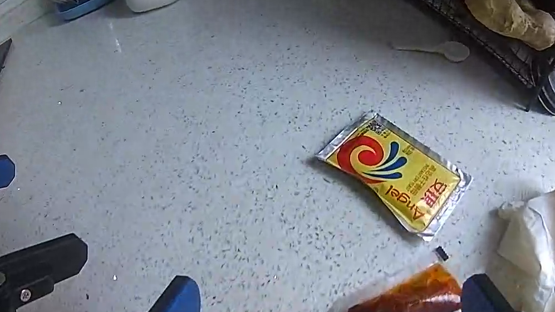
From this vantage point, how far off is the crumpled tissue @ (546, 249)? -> approximately 17 cm
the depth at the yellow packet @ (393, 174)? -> approximately 23 cm
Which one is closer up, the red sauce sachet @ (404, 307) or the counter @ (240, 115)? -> the red sauce sachet
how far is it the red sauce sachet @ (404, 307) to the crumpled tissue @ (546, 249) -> approximately 9 cm
